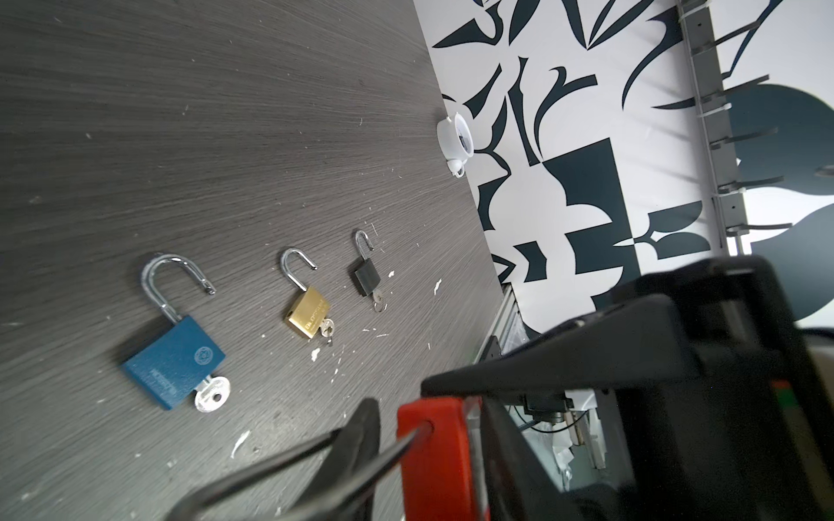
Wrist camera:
<question>In image coordinates where x increases rightward, what sign, positive or negative, does the horizontal displacement from the blue padlock near (174,361) to the small black padlock near (365,277) have?
[A] negative
[B] positive</question>
<answer>[B] positive</answer>
<question>If the blue padlock near (174,361) were exchanged with the brass padlock near (306,318), would the blue padlock near (174,361) have to travel rightward in the camera's view?
[A] no
[B] yes</question>
<answer>[B] yes</answer>
<question>When the brass padlock near (306,318) is pulled away from the red padlock near (433,455), which side of the brass padlock near (306,318) goes first, left or right?
[A] left
[B] right</question>
<answer>[A] left</answer>
